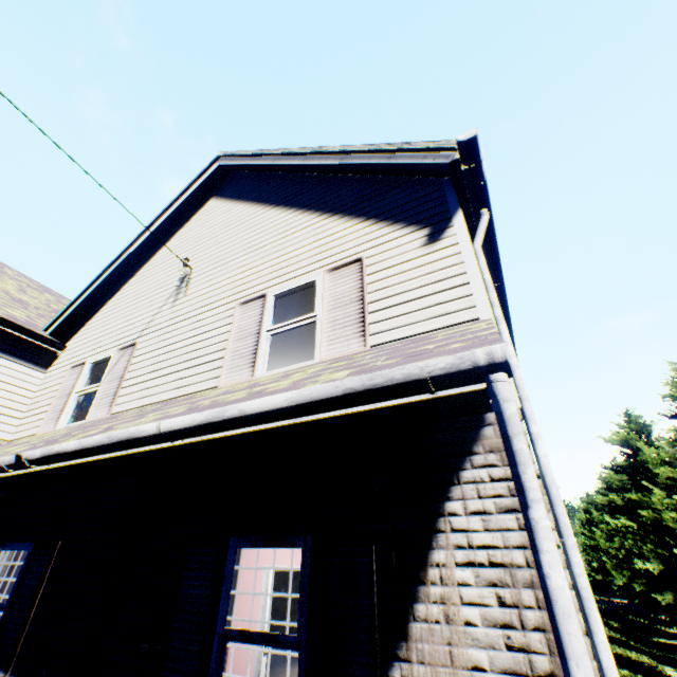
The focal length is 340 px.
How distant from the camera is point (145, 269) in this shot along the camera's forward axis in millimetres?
8680

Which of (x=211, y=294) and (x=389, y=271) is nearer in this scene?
(x=389, y=271)

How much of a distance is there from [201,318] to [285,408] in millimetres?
4451

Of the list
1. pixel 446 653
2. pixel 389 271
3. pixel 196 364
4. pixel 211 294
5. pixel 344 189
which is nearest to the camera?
pixel 446 653

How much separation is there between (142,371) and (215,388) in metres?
2.18

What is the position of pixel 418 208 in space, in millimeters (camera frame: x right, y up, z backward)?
(1155, 1874, -4895)

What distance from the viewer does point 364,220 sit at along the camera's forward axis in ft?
17.6

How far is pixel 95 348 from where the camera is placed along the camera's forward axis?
7.73m

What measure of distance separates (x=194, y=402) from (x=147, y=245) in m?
6.75

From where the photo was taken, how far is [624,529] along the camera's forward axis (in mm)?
27109

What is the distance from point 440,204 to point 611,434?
25.0 metres

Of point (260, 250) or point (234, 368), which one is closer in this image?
point (234, 368)

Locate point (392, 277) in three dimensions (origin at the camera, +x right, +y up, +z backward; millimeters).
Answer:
(719, 802, -4465)

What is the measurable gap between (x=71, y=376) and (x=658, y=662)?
983 inches

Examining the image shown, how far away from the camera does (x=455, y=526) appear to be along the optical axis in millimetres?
2773

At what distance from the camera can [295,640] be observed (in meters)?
2.90

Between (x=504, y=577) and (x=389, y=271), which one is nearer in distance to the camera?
(x=504, y=577)

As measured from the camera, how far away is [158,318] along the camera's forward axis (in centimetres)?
701

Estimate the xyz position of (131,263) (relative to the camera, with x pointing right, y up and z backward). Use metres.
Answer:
(-5.46, 1.97, -8.93)

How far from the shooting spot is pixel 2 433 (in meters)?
7.41

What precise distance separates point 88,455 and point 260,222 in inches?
201

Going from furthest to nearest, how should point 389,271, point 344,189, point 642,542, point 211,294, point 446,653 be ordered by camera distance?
point 642,542 → point 211,294 → point 344,189 → point 389,271 → point 446,653

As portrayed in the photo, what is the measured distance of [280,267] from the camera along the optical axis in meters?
5.82
